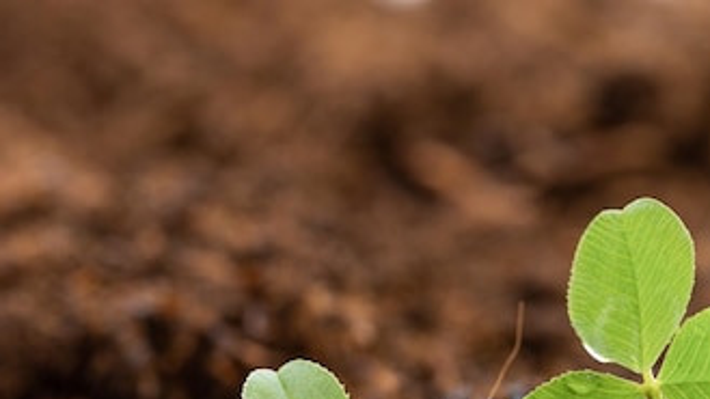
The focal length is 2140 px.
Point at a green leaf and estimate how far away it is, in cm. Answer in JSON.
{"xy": [631, 283], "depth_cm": 19.5}
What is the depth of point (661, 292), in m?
0.20
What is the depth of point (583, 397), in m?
0.20
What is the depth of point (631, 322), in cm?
19.5
